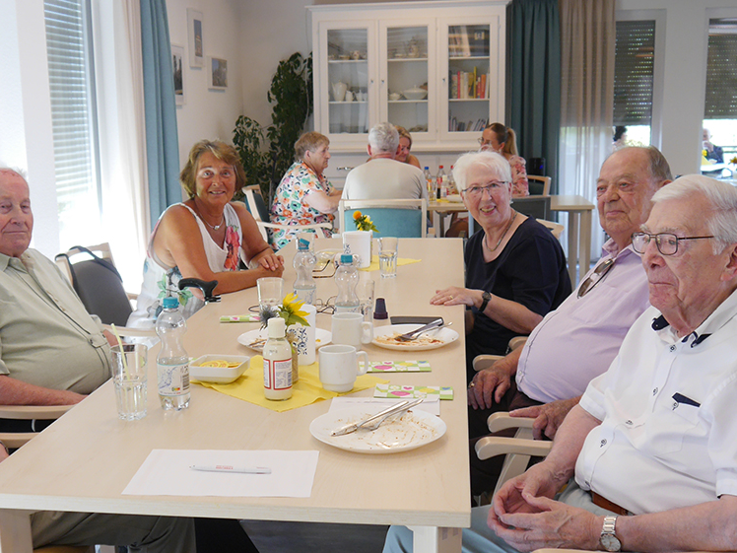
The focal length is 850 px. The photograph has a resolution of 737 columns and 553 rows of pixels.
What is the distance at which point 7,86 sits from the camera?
4114mm

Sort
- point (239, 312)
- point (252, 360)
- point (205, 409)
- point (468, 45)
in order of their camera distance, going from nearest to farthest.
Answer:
point (205, 409)
point (252, 360)
point (239, 312)
point (468, 45)

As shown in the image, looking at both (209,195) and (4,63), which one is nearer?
(209,195)

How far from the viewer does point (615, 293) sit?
2.16 metres

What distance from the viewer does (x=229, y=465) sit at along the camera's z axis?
1.37 metres

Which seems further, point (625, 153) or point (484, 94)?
point (484, 94)

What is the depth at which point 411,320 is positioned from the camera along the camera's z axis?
2357mm

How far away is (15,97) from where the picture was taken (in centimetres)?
411

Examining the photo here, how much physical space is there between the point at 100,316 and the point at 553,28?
5.91 m

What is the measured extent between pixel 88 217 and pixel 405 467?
14.4 feet

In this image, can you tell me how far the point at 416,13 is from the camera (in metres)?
7.39

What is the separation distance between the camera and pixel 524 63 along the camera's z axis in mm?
7779

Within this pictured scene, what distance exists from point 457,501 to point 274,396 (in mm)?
570

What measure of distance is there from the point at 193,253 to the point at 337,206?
7.40 ft

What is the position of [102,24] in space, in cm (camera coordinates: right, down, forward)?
(-165, -156, 526)

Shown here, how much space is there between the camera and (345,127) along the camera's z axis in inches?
301

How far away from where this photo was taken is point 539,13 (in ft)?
25.4

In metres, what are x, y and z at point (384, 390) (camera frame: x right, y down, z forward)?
(0.03, 0.24, 1.75)

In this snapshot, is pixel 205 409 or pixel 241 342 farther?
pixel 241 342

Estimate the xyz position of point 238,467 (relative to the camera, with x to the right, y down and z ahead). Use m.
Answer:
(-0.21, 0.31, 1.37)

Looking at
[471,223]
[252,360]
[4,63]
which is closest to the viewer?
[252,360]

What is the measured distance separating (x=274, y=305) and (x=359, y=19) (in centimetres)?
565

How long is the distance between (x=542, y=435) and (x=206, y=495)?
1031 millimetres
